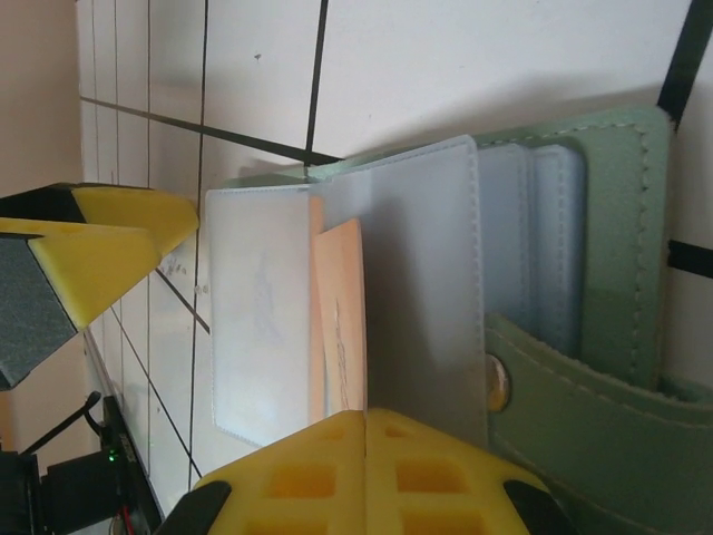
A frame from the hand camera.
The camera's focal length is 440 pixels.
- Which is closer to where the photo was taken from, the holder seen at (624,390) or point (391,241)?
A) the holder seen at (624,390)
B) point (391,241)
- A) the holder seen at (624,390)
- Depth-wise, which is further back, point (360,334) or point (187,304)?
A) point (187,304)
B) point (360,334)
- A) point (187,304)
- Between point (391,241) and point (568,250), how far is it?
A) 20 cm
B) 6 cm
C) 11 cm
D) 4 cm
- D) 4 cm
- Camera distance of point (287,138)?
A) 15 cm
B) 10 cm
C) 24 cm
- A) 15 cm
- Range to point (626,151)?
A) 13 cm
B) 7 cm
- B) 7 cm
